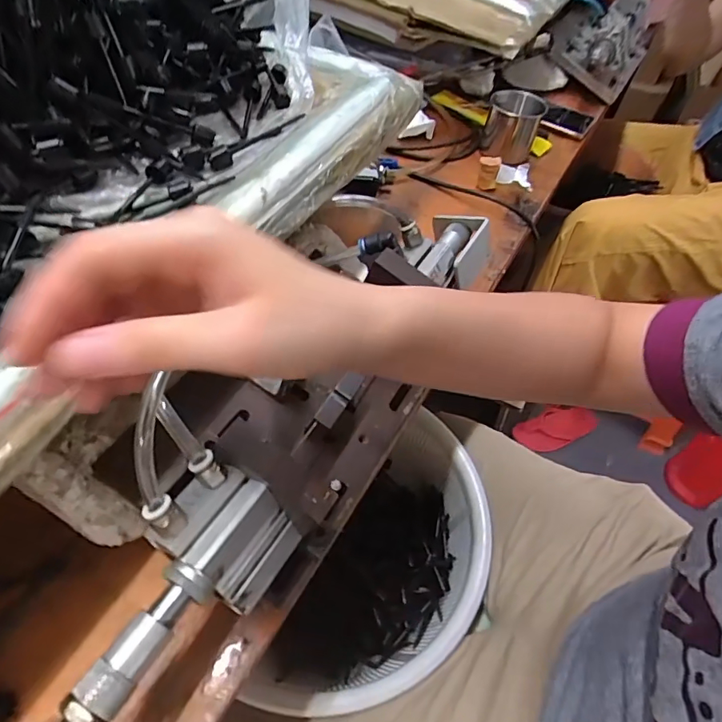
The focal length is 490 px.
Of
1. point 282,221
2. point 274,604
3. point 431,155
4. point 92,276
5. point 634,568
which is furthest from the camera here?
point 431,155

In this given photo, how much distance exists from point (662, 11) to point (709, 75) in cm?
91.7

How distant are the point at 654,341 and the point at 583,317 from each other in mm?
44

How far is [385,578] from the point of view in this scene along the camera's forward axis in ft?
1.80

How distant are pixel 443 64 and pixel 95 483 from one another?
73.5cm

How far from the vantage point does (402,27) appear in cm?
68.5

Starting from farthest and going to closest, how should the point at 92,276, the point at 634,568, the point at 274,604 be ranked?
the point at 634,568 → the point at 274,604 → the point at 92,276

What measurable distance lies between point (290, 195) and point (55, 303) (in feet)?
0.69

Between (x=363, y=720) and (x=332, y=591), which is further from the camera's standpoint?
(x=332, y=591)

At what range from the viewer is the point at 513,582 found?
1.556 feet

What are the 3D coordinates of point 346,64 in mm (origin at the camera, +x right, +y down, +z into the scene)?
(-14, -286, 473)

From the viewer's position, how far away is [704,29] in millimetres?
874

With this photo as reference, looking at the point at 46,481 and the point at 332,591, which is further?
the point at 332,591

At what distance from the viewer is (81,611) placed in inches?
11.87

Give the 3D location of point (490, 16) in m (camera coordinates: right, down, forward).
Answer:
(0.179, -0.477, 0.680)

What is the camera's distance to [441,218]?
18.15 inches

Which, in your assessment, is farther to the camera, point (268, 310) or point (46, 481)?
point (46, 481)

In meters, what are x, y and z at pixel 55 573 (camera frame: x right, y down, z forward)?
(-0.192, 0.134, 0.310)

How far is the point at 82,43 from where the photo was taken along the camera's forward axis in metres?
0.33

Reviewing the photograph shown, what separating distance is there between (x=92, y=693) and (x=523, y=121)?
2.263 ft

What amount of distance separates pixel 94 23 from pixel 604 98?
33.41 inches

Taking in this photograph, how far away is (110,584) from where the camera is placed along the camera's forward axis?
309 millimetres

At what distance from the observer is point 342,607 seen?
52.5 centimetres
